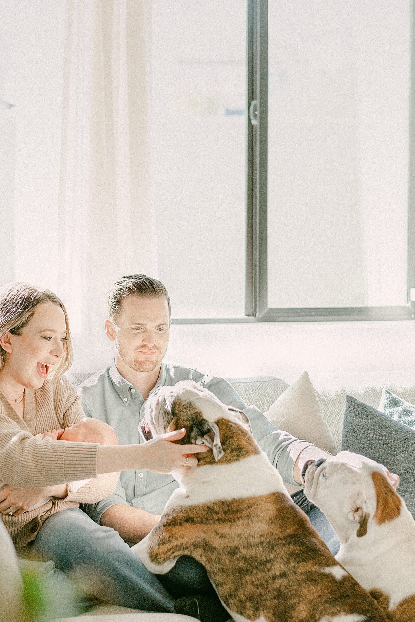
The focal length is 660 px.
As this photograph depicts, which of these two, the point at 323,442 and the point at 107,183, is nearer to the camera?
the point at 323,442

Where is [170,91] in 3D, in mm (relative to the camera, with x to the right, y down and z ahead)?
(-198, -1170, 3541)

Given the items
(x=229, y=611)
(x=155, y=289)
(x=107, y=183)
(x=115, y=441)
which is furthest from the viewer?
(x=107, y=183)

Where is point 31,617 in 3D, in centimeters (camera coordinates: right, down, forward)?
(-12, 21, 44)

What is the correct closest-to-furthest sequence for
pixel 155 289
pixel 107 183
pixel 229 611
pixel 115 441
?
pixel 229 611 → pixel 115 441 → pixel 155 289 → pixel 107 183

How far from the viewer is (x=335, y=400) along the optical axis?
274 cm

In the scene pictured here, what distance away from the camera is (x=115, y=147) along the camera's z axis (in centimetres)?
315

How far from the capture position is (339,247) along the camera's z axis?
12.2 ft

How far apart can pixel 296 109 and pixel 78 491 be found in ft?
8.15

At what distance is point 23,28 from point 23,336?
2.01 m

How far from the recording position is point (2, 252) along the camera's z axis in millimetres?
3425

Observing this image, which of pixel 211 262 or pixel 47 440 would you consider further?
pixel 211 262

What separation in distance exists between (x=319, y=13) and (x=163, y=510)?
2896mm

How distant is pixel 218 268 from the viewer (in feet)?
11.8

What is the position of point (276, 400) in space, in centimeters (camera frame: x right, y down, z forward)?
(29, 37, 274)

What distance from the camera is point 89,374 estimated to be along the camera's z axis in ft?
9.61

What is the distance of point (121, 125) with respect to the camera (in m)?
3.17

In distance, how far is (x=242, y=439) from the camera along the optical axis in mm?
1778

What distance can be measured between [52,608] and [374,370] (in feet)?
10.7

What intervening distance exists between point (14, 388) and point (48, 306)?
0.27 meters

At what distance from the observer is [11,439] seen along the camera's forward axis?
5.77 ft

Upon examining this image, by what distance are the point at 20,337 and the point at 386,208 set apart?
237cm

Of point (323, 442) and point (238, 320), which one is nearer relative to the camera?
point (323, 442)
